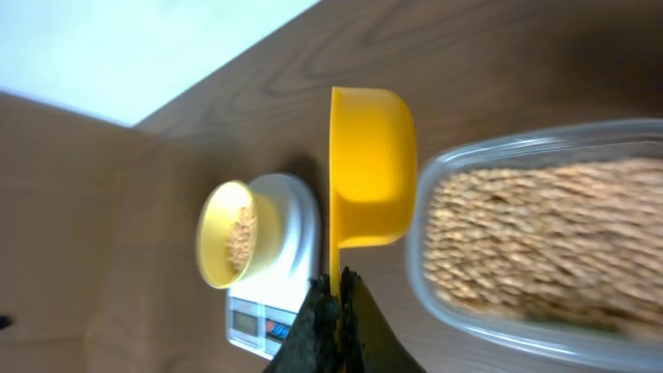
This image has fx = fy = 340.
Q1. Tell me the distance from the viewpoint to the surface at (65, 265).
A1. around 901 mm

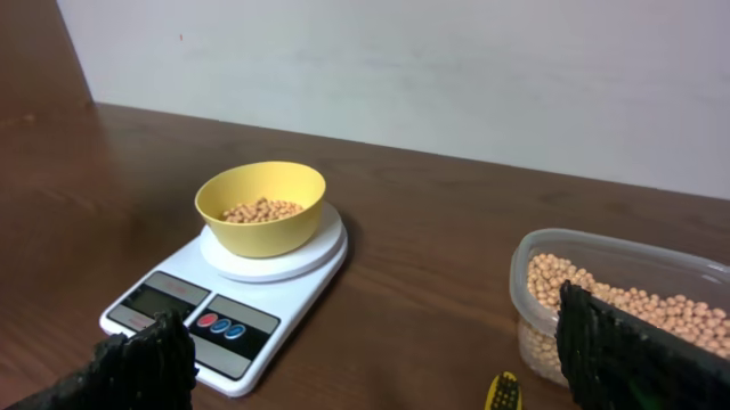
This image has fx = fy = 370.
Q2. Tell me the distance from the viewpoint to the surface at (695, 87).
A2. around 455 mm

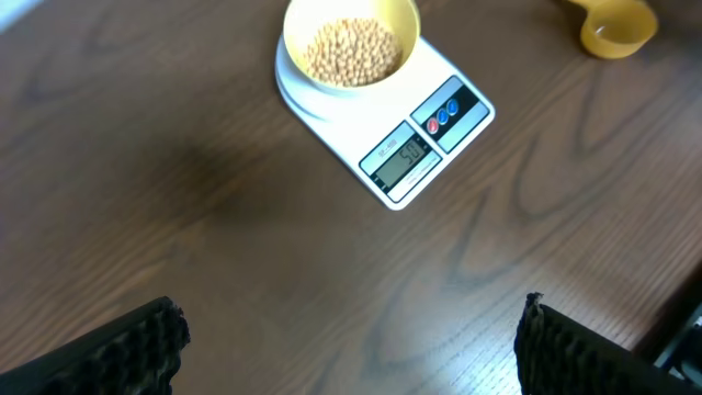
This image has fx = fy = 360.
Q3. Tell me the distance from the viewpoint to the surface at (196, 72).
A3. around 400 mm

